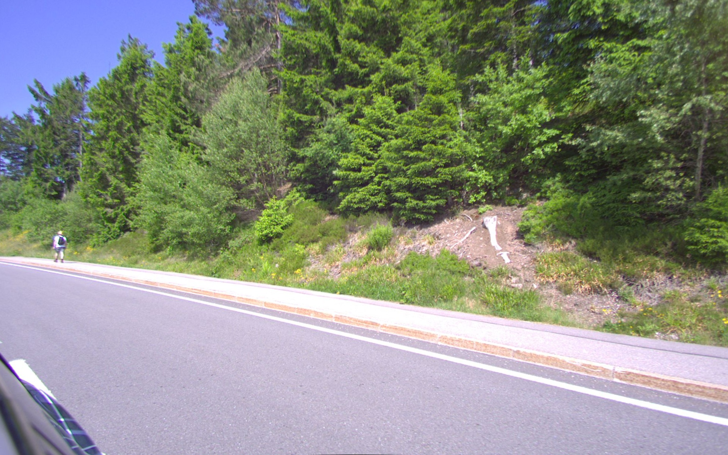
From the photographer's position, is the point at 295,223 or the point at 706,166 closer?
the point at 706,166

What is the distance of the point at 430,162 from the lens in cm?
1027

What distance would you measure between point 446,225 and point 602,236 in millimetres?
3829

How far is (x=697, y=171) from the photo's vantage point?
7625 millimetres

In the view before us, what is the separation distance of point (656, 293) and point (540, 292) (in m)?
1.80

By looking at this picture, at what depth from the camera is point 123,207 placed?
27.0 m

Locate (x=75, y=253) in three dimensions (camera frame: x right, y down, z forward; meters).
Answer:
(-20.93, 1.97, 27.95)

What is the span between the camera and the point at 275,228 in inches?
535

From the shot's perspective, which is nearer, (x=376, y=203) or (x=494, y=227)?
(x=494, y=227)

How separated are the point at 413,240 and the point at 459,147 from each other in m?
2.80

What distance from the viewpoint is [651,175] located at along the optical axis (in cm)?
772

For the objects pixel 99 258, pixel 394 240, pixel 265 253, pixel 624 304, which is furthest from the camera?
pixel 99 258

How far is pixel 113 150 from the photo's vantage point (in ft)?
88.4

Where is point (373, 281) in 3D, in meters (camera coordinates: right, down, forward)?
(0.37, 1.34, 9.37)

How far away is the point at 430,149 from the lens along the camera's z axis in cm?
1055

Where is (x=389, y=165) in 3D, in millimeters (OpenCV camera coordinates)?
(927, -1766, 11275)

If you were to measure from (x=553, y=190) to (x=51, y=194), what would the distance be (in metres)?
50.9

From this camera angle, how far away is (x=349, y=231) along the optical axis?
40.0 feet

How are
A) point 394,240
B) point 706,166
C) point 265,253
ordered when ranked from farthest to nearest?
point 265,253 > point 394,240 > point 706,166

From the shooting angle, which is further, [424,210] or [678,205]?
[424,210]

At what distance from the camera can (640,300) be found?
6.46 meters

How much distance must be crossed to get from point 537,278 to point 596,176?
397cm

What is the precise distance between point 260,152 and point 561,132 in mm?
10825
